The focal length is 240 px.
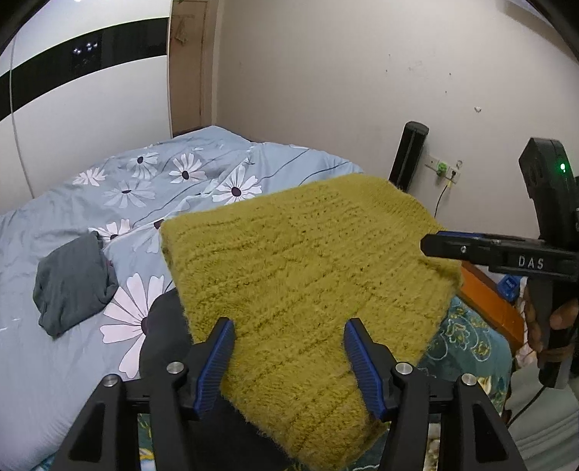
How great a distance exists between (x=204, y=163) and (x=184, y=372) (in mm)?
731

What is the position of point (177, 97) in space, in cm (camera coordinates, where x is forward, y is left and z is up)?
(240.5, 141.2, 181.9)

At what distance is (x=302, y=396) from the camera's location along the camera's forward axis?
0.086m

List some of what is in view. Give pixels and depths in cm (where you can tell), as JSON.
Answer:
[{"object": "dark garment", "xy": [163, 334], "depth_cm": 15.3}, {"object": "blue floral duvet", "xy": [92, 204], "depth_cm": 56.6}, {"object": "folded olive-green knitted sweater", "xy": [302, 281], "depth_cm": 14.7}, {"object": "crumpled grey garment", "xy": [74, 283]}]

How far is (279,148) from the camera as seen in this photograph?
2.225ft

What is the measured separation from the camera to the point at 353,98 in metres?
1.481

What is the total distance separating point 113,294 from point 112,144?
124.8cm

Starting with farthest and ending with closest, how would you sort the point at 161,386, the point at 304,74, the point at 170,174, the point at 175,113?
the point at 175,113
the point at 304,74
the point at 170,174
the point at 161,386

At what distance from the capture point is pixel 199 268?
136 millimetres

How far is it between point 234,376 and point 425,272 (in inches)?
6.15

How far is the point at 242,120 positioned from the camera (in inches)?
96.41

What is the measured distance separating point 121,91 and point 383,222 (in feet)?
5.085

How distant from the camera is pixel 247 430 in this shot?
100mm

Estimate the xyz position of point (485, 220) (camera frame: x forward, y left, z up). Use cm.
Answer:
(113.6, -127.7, 13.8)

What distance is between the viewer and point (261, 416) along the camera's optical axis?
8.4 cm

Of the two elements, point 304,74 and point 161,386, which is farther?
point 304,74

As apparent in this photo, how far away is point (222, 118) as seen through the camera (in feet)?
8.799

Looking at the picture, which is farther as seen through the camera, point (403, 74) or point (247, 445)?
point (403, 74)
